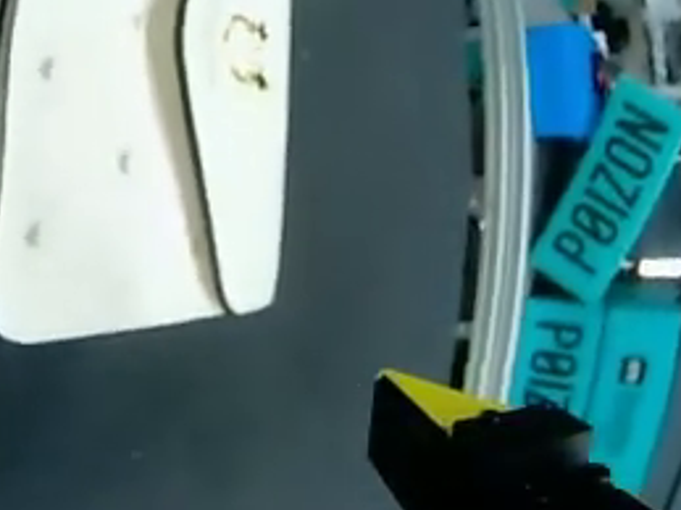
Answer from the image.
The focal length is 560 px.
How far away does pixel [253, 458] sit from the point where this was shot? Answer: 12.6 inches
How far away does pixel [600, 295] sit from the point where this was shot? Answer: 34.2 inches
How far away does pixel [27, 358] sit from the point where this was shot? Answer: 7.3 inches
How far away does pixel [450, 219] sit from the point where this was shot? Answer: 21.6 inches
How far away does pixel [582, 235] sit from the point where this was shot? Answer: 34.3 inches
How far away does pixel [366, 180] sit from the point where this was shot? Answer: 15.3 inches
